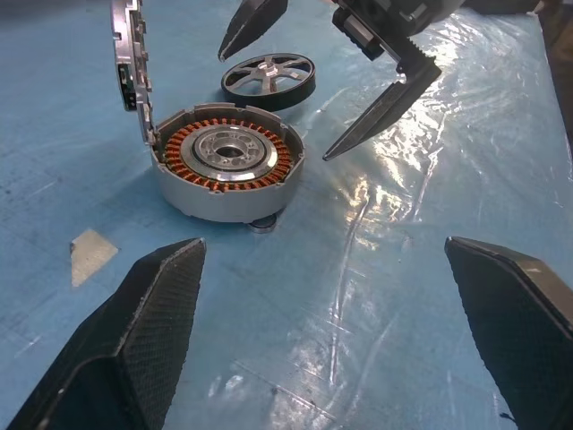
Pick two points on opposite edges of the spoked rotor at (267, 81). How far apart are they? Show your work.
Actual size ~ 8.2 cm
Endpoints: (221, 81), (315, 81)
Apparent size = 315 - 221 = 94 px
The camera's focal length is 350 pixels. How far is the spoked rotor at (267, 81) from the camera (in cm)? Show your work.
Depth = focal length * actual size / apparent size = 350 * 8.2 / 94 = 30.5 cm
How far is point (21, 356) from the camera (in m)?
0.14
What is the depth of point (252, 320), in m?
0.17
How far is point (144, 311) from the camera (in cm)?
6.6
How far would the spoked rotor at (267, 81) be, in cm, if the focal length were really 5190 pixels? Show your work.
Depth = focal length * actual size / apparent size = 5190 * 8.2 / 94 = 452.7 cm
